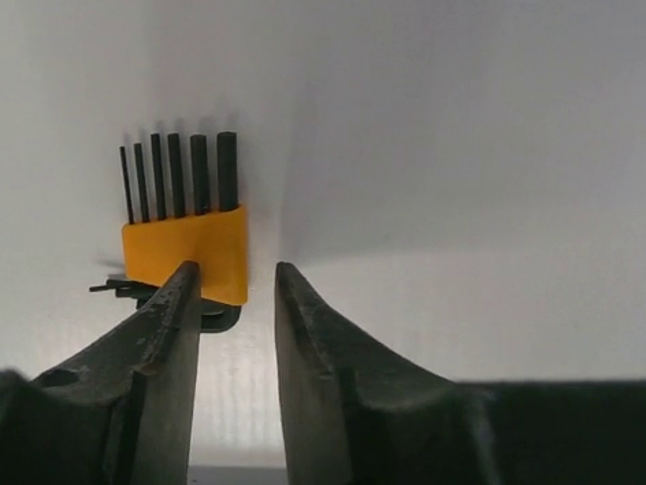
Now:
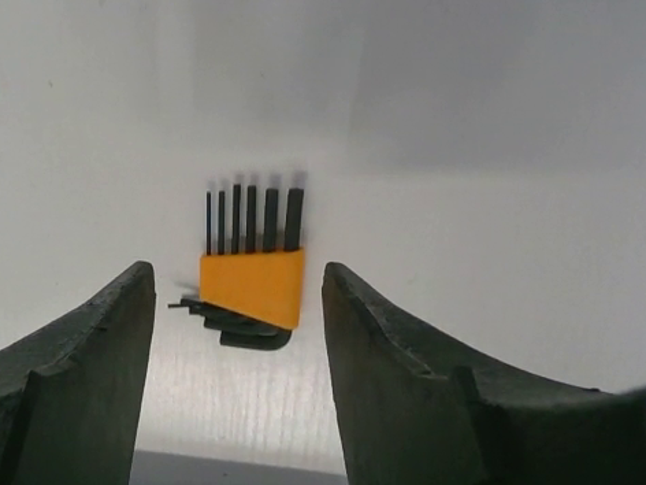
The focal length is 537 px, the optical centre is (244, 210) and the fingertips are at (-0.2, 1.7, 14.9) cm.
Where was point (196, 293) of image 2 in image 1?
[122, 272]
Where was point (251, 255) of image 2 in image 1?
[182, 219]
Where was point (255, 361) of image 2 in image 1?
[212, 350]
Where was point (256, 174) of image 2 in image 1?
[179, 119]
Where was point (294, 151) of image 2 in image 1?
[223, 88]
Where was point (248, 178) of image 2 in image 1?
[170, 125]
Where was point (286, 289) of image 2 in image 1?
[227, 258]
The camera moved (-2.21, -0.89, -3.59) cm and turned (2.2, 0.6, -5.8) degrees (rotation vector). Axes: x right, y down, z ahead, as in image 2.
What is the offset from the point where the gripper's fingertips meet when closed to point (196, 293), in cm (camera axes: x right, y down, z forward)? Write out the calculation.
Match in image 1: (122, 272)
Lens distortion: small
Corrected for the turn = (122, 272) rotated by (-2.2, -0.6, 5.8) degrees = (109, 280)
Disparity in x = 109 - 196 = -87 px
Pixels from centre = 109 - 244 = -135 px
Depth = (focal length * move right - pixels from centre * move ahead) / disparity = (537 * (-2.21) - (-135) * (-3.59)) / (-87) = (-1186.77 - 484.65) / (-87) = -1671.42 / (-87) = 19.2 cm
Right of the camera = (x - centre x) * depth / focal length = (196 - 244) * 19.2 / 537 = -1.7 cm
Down from the camera = (y - centre y) * depth / focal length = (293 - 210) * 19.2 / 537 = 3.0 cm
From the fingertips = (right, down, depth) - fingertips = (-1.7, 3.0, 19.2) - (-0.2, 1.7, 14.9) = (-1.5, 1.3, 4.3) cm
Between the fingers? no
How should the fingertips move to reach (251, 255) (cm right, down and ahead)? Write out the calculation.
Match in image 1: (182, 219)
Lens distortion: small
Corrected for the turn = (182, 219) rotated by (-2.2, -0.6, 5.8) degrees = (175, 233)
Disparity in x = 175 - 251 = -76 px
Pixels from centre = 175 - 244 = -69 px
Depth = (focal length * move right - pixels from centre * move ahead) / disparity = (537 * (-2.21) - (-69) * (-3.59)) / (-76) = (-1186.77 - 247.71) / (-76) = -1434.48 / (-76) = 18.9 cm
Right of the camera = (x - centre x) * depth / focal length = (251 - 244) * 18.9 / 537 = 0.2 cm
Down from the camera = (y - centre y) * depth / focal length = (255 - 210) * 18.9 / 537 = 1.6 cm
From the fingertips = (right, down, depth) - fingertips = (0.2, 1.6, 18.9) - (-0.2, 1.7, 14.9) = (0.4, -0.1, 4.0) cm
Between the fingers? no
